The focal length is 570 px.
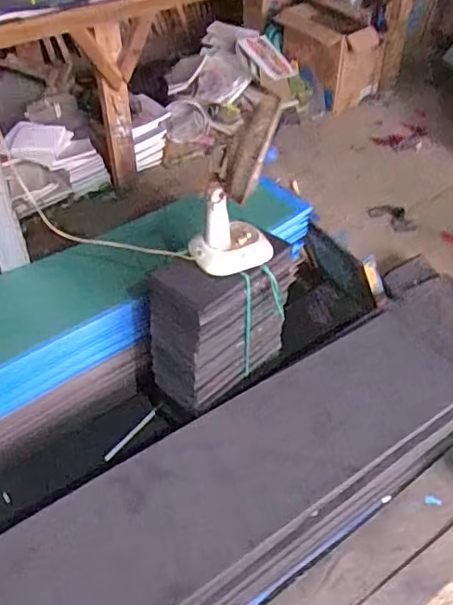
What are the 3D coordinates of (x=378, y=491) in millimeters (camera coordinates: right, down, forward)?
(352, 435, 1338)

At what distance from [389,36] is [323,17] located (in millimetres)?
302

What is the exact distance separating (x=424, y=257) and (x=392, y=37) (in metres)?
1.165

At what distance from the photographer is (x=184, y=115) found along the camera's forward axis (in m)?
2.287

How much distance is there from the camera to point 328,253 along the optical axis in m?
1.579

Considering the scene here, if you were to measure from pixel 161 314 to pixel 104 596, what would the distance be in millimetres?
516

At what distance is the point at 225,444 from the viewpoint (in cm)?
117.7

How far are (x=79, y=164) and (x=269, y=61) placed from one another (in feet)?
3.194

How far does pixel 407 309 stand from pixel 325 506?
2.552ft

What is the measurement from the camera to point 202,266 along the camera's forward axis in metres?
1.141

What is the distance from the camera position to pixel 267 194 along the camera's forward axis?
1.529 meters

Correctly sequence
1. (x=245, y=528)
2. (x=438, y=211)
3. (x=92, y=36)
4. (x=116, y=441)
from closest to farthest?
(x=245, y=528)
(x=116, y=441)
(x=92, y=36)
(x=438, y=211)

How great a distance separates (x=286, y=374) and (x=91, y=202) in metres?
1.128

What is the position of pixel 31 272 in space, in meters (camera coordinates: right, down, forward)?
(-0.452, -0.070, 1.317)

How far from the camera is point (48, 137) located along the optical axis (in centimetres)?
195.6

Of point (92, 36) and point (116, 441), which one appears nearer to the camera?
point (116, 441)

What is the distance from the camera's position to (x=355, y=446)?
1192 millimetres

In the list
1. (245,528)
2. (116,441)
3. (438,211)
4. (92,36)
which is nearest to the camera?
(245,528)

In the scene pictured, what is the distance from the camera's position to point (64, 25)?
1.537 metres

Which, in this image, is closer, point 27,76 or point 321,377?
point 321,377

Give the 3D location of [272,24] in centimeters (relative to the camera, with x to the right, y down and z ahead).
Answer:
(19.7, -119.1, 235.4)

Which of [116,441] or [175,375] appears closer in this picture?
[175,375]

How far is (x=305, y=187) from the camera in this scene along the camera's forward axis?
227.2cm
